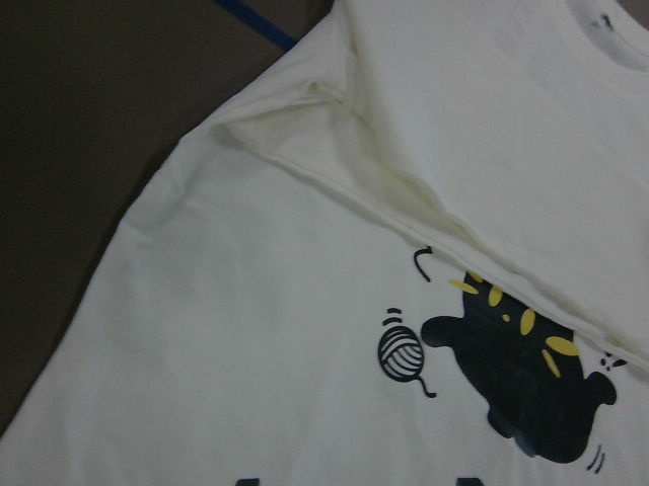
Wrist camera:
<question>Quick one: depth of pixel column 369, row 383?
[a] 541 millimetres
[b] 256 millimetres
[c] 121 millimetres</question>
<answer>b</answer>
<question>farther from camera: pixel column 522, row 374 than pixel column 79, row 303?
[a] Yes
[b] No</question>
<answer>a</answer>
<question>How much distance separates the camera from pixel column 582, row 261?
[a] 698 millimetres
[b] 160 millimetres
[c] 1456 millimetres
[d] 335 millimetres</question>
<answer>d</answer>
